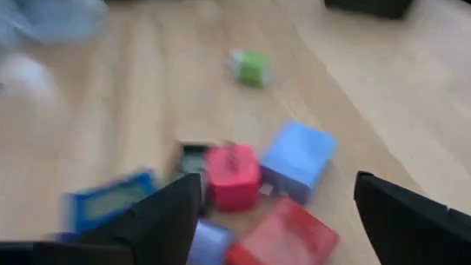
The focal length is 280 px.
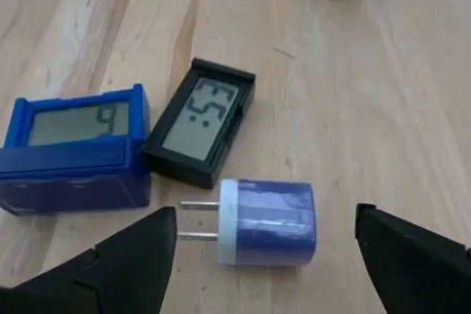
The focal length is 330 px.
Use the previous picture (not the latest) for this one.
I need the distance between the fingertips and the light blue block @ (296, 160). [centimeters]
~10.3 centimeters
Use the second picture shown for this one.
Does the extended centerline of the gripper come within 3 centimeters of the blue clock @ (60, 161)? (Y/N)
N
